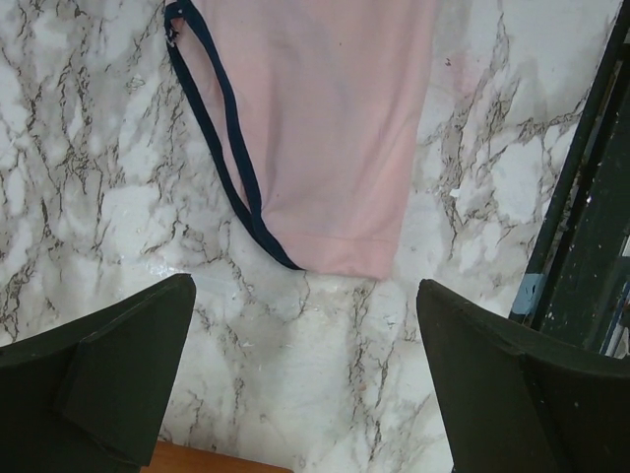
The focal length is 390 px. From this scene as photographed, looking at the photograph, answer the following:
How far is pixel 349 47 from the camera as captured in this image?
22.7 cm

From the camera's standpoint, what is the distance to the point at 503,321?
9.9cm

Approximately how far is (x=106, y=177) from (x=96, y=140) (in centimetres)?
2.0

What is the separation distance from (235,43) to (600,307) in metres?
0.32

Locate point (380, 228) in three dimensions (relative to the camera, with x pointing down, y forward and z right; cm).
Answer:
(-0.8, 24.7, 4.0)

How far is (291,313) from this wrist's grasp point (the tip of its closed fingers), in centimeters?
9.8

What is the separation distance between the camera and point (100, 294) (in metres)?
0.22

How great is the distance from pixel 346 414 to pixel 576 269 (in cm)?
19.8

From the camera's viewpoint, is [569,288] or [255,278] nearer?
[255,278]

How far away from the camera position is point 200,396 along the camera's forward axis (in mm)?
239

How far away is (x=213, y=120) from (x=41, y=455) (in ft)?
0.60

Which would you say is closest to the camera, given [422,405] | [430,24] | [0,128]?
[0,128]

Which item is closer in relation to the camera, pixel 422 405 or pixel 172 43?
pixel 172 43

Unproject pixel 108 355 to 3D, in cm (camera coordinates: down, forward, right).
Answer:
(2.7, 9.1, -5.0)

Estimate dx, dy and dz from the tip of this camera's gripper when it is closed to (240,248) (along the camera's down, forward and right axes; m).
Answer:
(-0.014, 0.082, -0.040)

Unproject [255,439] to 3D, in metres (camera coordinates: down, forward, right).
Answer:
(0.129, 0.250, -0.041)

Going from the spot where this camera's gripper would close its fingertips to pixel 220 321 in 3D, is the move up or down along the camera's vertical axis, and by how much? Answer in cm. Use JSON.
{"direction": "down", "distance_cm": 3.0}

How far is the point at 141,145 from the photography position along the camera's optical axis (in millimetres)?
213

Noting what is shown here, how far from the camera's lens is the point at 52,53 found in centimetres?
19.8

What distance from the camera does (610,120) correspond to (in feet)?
0.90

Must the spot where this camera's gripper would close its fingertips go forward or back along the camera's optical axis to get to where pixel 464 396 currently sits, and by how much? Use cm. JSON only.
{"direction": "back", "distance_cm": 4.9}

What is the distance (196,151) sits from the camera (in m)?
0.22

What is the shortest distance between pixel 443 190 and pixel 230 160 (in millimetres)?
136

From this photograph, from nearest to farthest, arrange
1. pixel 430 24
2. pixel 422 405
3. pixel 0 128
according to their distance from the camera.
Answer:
pixel 0 128 → pixel 430 24 → pixel 422 405

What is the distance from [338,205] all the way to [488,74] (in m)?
0.13

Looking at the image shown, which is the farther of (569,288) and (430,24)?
(569,288)

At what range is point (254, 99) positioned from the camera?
221 millimetres
